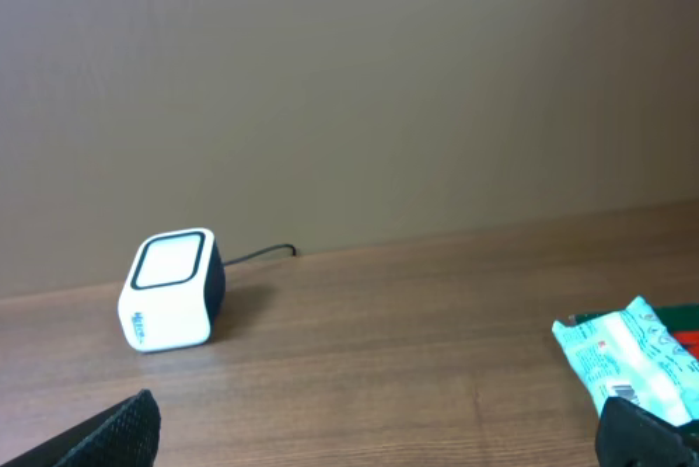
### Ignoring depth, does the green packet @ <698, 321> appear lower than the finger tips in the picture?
no

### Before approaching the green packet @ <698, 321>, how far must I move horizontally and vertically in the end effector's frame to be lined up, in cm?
27.0 to the right; 14.2 down

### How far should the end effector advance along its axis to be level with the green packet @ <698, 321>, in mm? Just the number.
253

